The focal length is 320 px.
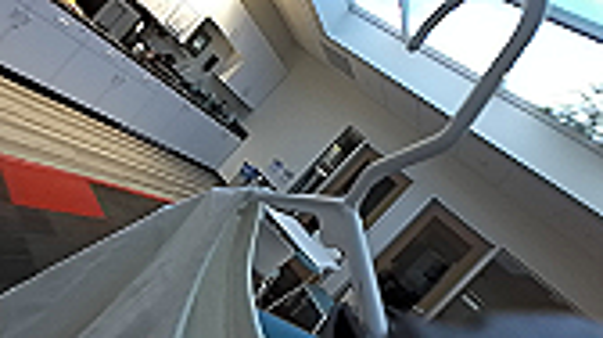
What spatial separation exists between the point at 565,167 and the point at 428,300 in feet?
7.639

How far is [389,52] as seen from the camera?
15.346 feet

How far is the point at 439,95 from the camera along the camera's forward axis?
4248 mm

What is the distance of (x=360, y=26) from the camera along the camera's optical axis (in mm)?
4947

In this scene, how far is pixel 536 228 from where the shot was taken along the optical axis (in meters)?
4.226

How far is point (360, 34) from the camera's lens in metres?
4.907

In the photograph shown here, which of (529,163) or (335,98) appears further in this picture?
(335,98)

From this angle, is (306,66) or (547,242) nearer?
(547,242)

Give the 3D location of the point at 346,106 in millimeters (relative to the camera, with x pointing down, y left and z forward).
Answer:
(-1247, -854, 5590)

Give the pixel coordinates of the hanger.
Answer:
(353, 203)

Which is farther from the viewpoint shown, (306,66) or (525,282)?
(306,66)

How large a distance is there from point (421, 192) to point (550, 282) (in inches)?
74.46

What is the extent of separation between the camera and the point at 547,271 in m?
4.045

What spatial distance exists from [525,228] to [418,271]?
4.964 ft

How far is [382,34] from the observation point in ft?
15.758

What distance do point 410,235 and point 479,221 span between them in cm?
93.4

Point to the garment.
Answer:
(170, 278)

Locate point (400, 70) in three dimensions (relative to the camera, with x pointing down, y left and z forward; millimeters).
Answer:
(-1522, -1454, 4534)

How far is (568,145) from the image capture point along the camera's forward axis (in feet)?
11.790
